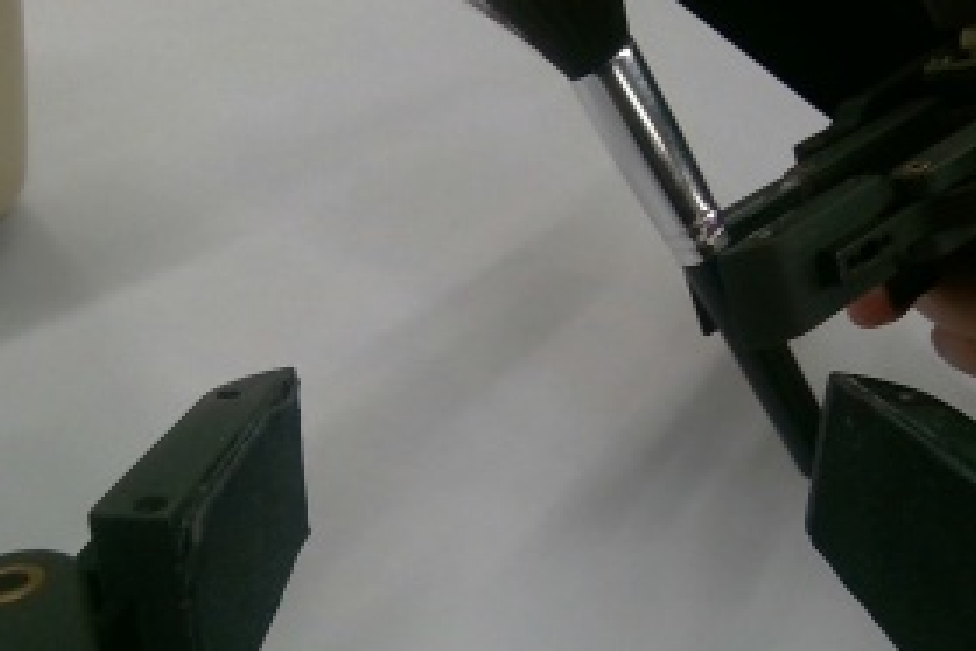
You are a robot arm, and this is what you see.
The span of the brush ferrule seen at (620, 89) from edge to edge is 1.2 cm.
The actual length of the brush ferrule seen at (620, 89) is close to 4.4 cm.
